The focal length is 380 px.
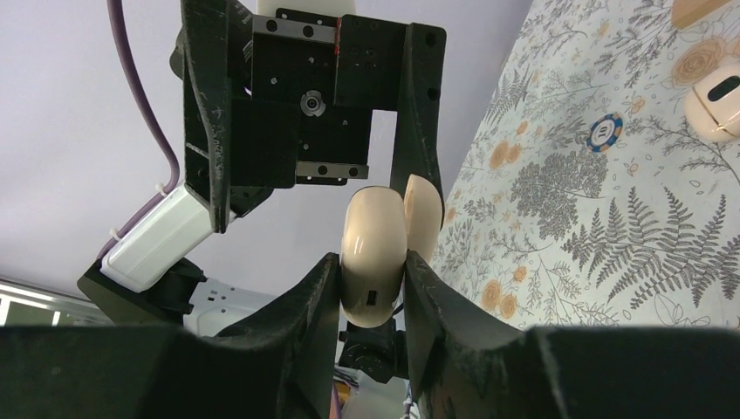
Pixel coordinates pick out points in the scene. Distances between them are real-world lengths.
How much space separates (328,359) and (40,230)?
867 millimetres

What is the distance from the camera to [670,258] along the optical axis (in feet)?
0.894

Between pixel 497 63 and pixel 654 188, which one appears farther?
pixel 497 63

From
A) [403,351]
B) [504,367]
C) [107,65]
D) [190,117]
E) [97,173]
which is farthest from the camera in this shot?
[97,173]

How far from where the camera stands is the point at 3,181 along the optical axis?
0.673 meters

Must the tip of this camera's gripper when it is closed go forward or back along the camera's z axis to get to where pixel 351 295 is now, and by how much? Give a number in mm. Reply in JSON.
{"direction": "back", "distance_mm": 19}

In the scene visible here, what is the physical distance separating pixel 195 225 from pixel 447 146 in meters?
0.540

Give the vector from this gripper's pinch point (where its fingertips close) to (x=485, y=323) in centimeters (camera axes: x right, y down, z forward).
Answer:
(2.4, 0.5, -7.1)

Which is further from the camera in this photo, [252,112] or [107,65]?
[107,65]

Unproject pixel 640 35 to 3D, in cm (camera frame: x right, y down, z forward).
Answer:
(26.8, -17.9, 37.5)

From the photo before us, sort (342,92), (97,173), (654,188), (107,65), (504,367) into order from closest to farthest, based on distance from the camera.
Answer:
(504,367)
(342,92)
(654,188)
(107,65)
(97,173)

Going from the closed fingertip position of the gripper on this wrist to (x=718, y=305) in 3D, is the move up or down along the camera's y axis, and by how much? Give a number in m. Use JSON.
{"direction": "down", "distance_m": 0.040}

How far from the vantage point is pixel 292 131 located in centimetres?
21.8

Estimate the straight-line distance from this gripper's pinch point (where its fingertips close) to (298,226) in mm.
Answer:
647

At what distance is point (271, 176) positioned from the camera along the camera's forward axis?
0.728ft

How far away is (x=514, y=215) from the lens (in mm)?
481

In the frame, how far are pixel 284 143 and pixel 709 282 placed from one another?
285 millimetres

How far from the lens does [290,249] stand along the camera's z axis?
790 mm

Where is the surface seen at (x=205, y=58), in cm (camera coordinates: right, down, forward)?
(-7.8, -7.2, 17.4)

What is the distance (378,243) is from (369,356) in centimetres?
38.0

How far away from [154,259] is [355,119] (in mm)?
284

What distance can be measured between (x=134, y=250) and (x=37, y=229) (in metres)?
0.510

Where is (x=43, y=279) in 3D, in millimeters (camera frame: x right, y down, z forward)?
(-653, 130, 737)

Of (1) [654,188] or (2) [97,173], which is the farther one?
(2) [97,173]

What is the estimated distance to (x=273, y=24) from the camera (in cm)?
20.5

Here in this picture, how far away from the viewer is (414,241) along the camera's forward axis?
169mm

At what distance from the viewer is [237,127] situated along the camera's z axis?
210mm
